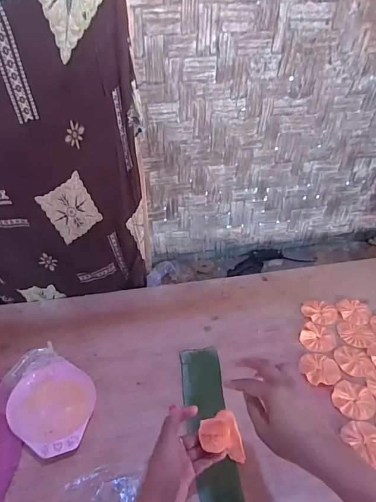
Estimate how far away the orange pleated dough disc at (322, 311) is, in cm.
80.1
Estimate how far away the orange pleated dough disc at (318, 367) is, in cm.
70.2
